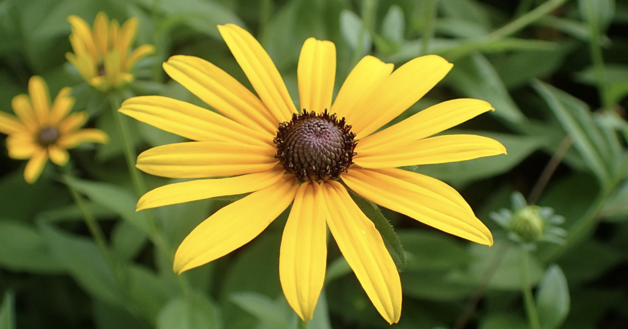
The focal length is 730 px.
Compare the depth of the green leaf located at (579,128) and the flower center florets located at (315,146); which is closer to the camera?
the flower center florets
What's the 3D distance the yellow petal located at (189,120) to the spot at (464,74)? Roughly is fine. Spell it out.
thirteen centimetres
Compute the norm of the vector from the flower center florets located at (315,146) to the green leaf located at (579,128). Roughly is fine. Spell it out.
ten centimetres
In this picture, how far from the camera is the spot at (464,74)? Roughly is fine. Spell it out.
twenty-five centimetres
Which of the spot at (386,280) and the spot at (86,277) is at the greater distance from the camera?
the spot at (86,277)
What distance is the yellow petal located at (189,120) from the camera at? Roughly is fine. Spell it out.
fourteen centimetres
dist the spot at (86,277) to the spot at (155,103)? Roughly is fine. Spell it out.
nine centimetres
